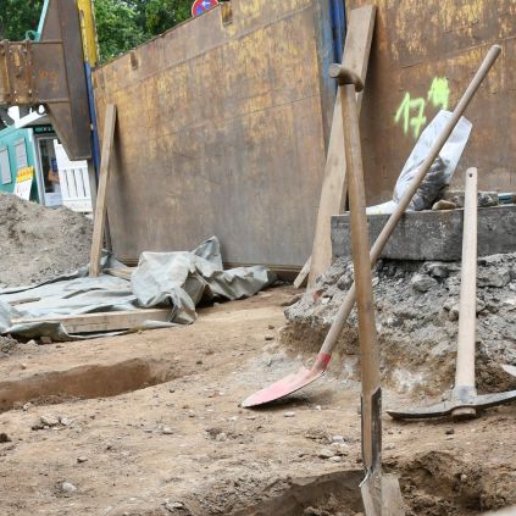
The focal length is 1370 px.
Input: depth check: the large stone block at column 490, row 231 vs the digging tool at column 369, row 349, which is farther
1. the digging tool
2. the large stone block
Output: 2. the large stone block
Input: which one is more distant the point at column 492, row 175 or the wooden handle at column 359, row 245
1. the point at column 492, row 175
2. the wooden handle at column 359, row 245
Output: 1. the point at column 492, row 175
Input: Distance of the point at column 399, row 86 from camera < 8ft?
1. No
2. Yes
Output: 1. No
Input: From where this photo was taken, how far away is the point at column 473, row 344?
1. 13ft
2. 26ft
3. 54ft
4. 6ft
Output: 1. 13ft
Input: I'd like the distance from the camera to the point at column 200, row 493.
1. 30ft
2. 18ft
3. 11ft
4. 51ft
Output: 3. 11ft
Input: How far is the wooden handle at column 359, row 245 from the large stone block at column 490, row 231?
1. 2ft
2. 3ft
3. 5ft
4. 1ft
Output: 2. 3ft
